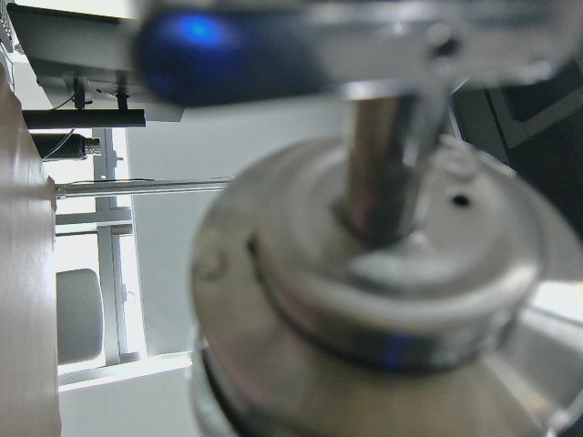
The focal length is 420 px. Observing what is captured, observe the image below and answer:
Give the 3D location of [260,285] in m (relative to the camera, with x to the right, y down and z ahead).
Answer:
(-0.009, 0.019, 0.120)

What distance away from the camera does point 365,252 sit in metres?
0.12

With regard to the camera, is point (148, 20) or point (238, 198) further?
point (238, 198)

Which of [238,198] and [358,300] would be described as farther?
[238,198]

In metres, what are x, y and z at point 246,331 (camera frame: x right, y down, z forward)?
(-0.012, 0.031, 0.113)

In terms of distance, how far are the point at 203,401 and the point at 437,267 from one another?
8.1 cm

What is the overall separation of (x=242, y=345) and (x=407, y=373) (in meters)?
0.04

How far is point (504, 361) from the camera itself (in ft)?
0.35

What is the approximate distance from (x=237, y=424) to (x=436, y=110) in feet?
0.32

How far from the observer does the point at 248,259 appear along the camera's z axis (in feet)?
0.41

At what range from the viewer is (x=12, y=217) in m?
0.70

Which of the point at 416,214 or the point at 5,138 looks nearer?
the point at 416,214

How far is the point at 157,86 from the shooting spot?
0.222ft

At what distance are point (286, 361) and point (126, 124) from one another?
3.080ft

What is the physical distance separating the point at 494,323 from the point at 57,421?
1.07 m

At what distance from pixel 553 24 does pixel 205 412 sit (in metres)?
0.13

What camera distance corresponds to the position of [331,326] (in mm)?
109

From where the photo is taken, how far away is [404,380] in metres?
0.11

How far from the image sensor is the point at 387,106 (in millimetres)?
95

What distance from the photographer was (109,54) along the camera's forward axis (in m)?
0.78

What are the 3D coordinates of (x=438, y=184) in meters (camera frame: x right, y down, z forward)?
(0.046, -0.010, 0.134)

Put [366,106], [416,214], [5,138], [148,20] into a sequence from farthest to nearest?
[5,138] → [416,214] → [366,106] → [148,20]

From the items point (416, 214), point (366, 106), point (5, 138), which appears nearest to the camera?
point (366, 106)
